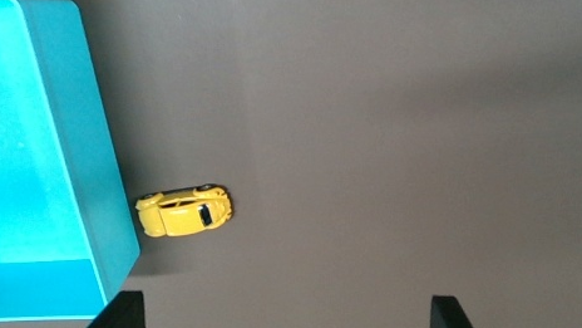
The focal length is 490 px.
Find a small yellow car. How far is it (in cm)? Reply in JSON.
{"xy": [185, 211], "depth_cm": 52.0}
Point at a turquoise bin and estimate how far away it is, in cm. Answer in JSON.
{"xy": [26, 236], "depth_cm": 58.8}
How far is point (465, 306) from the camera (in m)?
0.564
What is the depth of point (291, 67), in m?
0.491
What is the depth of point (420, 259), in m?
0.548
